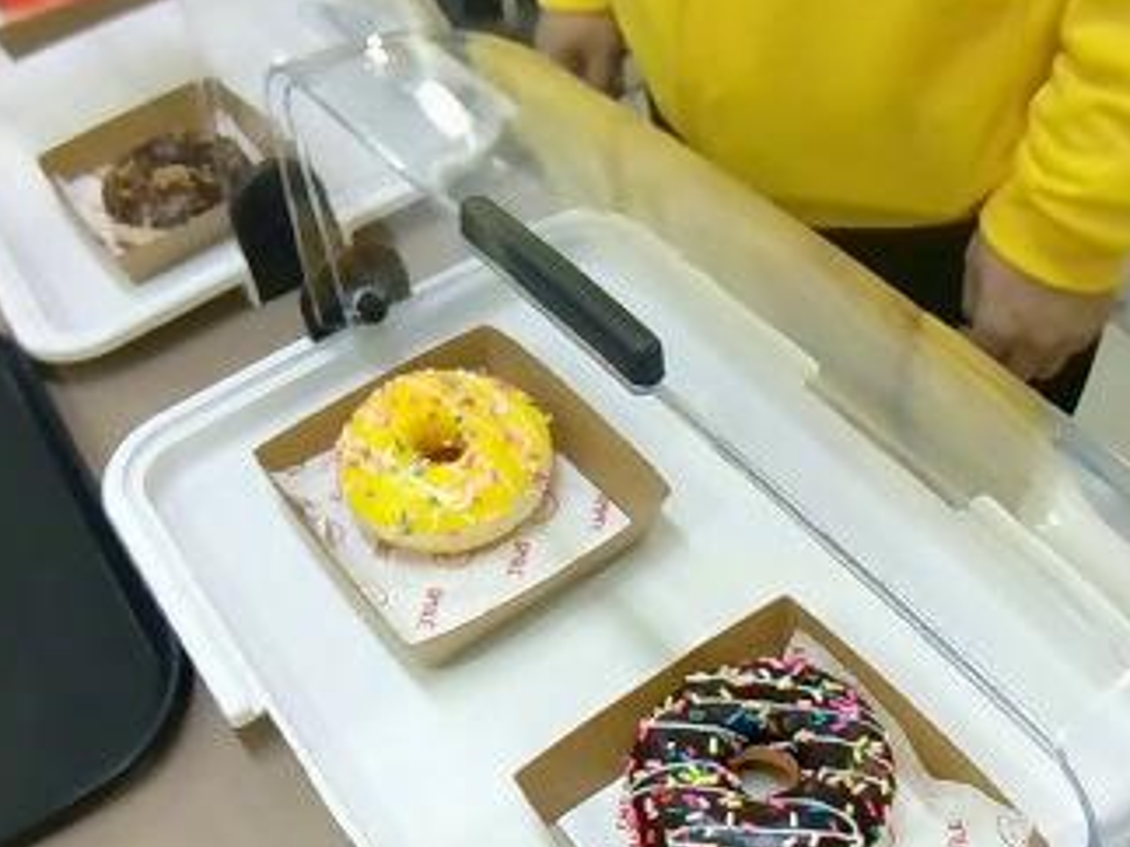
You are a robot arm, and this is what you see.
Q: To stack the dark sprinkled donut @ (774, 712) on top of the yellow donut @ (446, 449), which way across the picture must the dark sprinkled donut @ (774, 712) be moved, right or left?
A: Left
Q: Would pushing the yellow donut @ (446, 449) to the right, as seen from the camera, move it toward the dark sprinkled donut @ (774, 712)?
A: Yes
